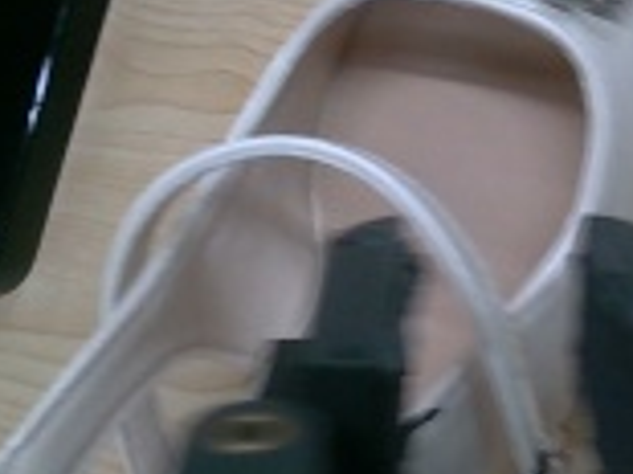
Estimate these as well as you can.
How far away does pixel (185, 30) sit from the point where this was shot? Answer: 8.9 in
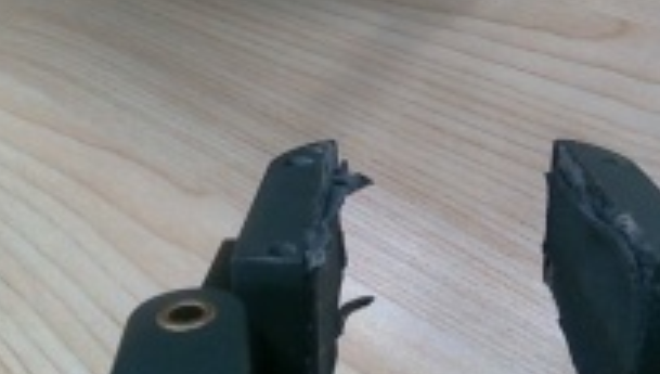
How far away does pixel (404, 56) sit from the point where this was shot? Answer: 8.1 in
